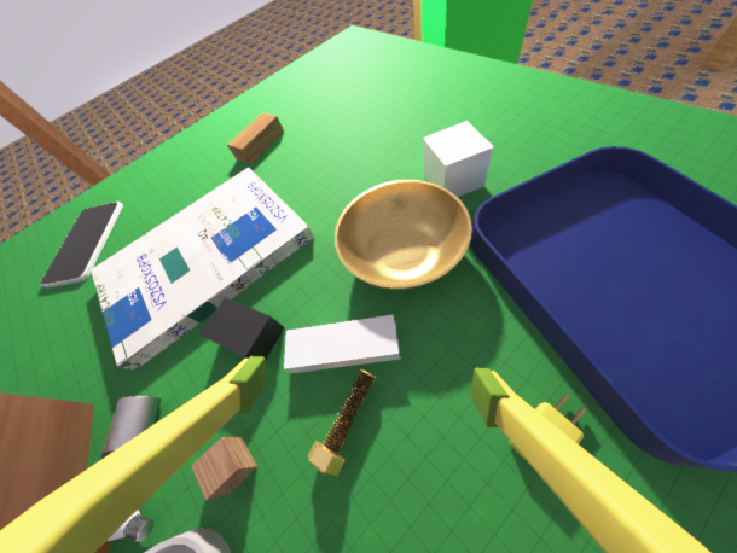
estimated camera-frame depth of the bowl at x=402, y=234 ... 334 mm
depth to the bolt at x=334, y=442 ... 227 mm
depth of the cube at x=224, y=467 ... 222 mm
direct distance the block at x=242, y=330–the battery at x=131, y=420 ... 118 mm
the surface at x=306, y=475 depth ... 235 mm
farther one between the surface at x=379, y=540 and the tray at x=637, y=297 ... The tray at x=637, y=297
